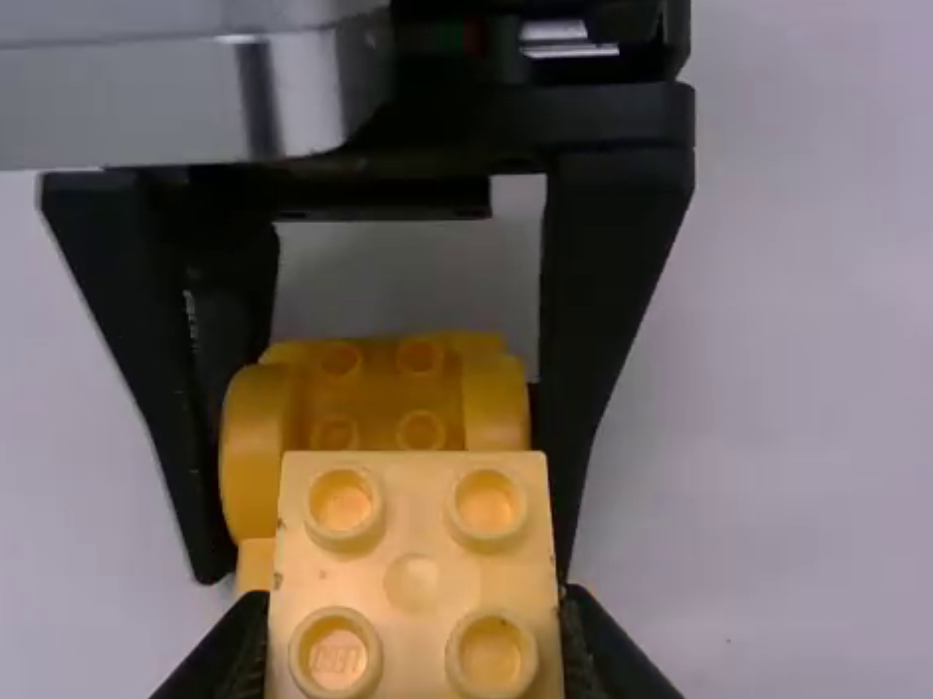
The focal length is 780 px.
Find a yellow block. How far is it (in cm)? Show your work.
Position in the image: (415, 670)
Endpoints: (270, 632), (558, 632)
Size in the image = 558 - 270 = 288 px
Physical size ~ 3.1 cm
Distance = focal length * physical size / size in the image = 780 * 3.1 / 288 = 8.4 cm
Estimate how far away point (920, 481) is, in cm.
15.6
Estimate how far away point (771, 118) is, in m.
0.212
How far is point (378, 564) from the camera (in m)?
0.087
